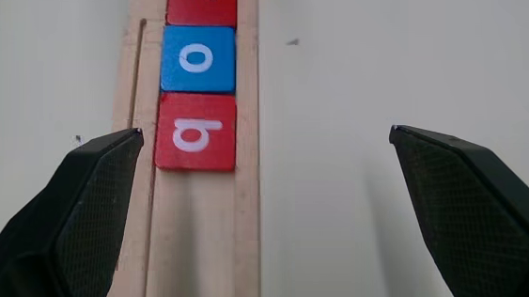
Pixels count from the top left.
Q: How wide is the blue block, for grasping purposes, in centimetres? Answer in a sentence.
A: The real width of the blue block is roughly 2.9 cm.
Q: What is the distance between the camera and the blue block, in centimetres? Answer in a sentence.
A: The photo places the blue block at a depth of 14.8 cm.
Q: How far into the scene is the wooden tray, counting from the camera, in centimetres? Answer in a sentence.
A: Looking through the camera, the wooden tray is about 12.8 cm away.
